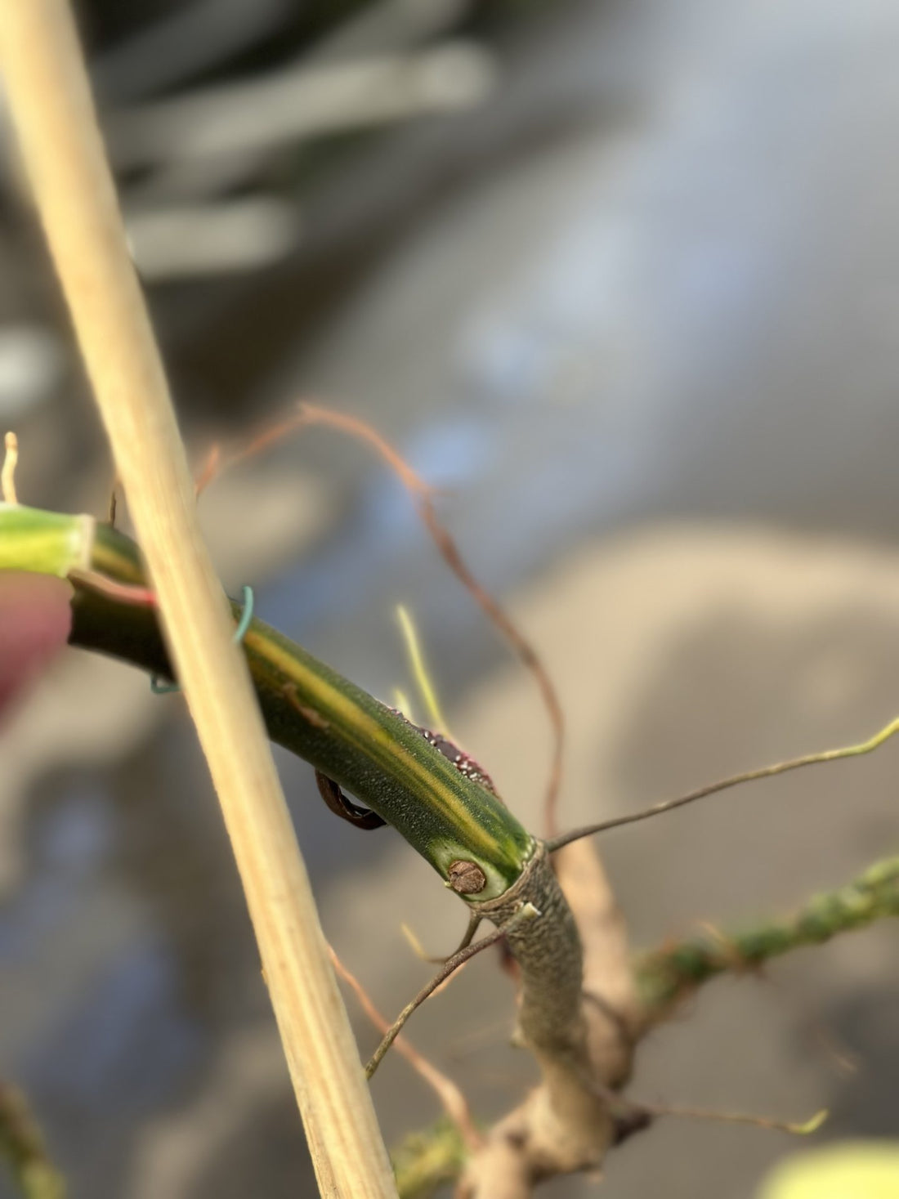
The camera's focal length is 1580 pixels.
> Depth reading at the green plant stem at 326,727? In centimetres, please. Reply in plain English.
Approximately 19.0cm.
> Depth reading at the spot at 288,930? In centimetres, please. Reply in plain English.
Approximately 16.7cm.
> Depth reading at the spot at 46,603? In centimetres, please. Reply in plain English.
Approximately 17.0cm.
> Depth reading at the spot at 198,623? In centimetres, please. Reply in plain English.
Approximately 16.1cm.
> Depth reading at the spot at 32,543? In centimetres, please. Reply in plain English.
Approximately 17.1cm.
